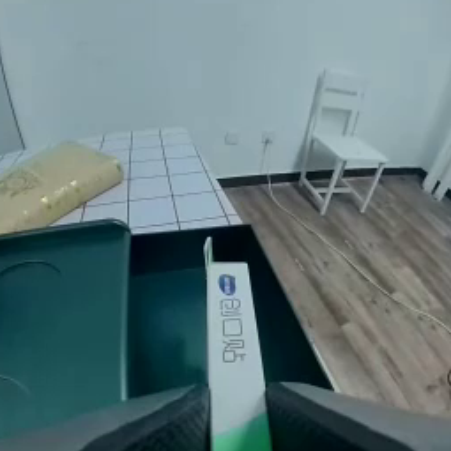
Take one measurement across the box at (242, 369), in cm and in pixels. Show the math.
True span ≈ 2.2 cm
Opposite edges: (207, 371), (262, 368)
Apparent span = √((262 − 207)² + (371 − 368)²) = 55 px
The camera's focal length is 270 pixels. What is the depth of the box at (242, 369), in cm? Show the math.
Depth = focal length × true span / apparent span = 270 × 2.2 / 55 = 10.8 cm
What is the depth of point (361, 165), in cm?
236.1
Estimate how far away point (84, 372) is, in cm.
14.2
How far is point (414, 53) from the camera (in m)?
1.594
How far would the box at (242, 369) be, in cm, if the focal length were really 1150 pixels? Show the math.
Depth = focal length × true span / apparent span = 1150 × 2.2 / 55 = 46.0 cm
